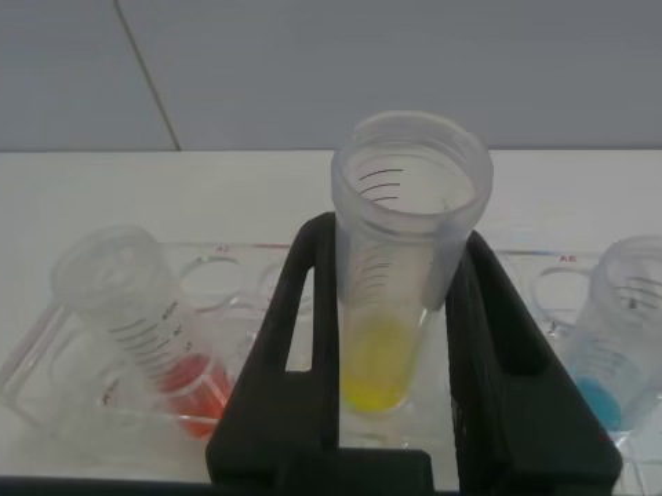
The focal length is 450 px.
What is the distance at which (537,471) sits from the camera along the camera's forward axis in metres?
0.06

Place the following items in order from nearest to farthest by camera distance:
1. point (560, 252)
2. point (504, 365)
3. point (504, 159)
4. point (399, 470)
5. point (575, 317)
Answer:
1. point (399, 470)
2. point (504, 365)
3. point (575, 317)
4. point (560, 252)
5. point (504, 159)

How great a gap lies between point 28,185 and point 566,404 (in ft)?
1.49

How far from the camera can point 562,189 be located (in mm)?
310

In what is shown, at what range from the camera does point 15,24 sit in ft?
1.11

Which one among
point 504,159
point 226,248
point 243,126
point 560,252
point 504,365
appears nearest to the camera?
point 504,365

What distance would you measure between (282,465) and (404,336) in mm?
62

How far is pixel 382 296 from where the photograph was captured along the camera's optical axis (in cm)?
10.9

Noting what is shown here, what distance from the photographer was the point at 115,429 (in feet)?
0.74

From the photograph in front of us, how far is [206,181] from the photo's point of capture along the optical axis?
369mm

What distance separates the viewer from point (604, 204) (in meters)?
0.29

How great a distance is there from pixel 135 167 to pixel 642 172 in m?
0.40

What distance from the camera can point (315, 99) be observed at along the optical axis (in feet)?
1.14

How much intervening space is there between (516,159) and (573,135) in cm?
4.5

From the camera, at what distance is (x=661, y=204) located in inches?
11.35

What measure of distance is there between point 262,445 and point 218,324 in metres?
0.20

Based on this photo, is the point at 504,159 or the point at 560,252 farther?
the point at 504,159

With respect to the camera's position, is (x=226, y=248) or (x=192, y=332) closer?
(x=192, y=332)

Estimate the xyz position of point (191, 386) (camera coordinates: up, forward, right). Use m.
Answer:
(-0.053, 0.172, -0.053)

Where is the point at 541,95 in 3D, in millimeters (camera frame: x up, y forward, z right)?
(110, 315, 152)

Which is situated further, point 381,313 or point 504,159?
point 504,159

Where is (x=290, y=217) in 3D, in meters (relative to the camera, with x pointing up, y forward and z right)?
(0.022, 0.326, -0.029)

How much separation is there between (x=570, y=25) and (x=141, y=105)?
0.32m
